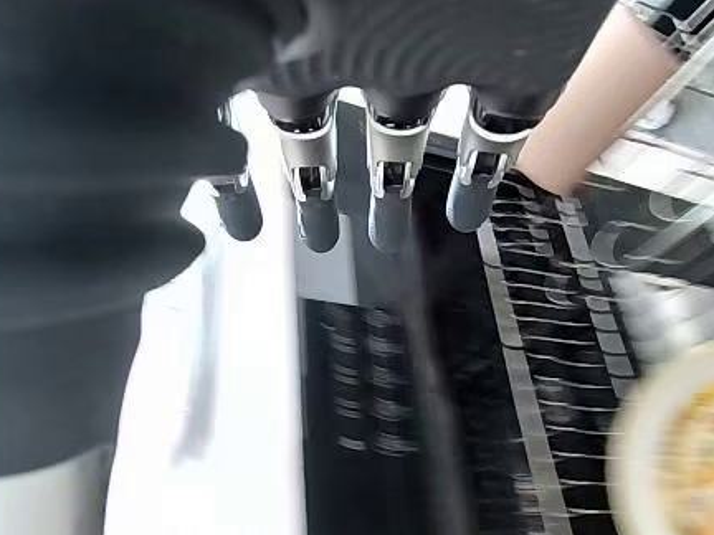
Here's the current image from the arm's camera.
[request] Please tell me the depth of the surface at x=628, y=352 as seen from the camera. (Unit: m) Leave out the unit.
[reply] 0.452
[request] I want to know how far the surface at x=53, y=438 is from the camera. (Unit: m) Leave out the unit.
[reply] 0.058
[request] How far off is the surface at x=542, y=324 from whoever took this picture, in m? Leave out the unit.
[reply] 0.439
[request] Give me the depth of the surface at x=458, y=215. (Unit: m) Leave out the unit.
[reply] 0.169
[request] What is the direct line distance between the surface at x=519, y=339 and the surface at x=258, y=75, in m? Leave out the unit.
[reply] 0.394
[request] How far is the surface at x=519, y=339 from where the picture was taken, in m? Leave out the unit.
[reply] 0.422
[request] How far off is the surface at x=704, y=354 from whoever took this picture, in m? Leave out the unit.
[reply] 0.352
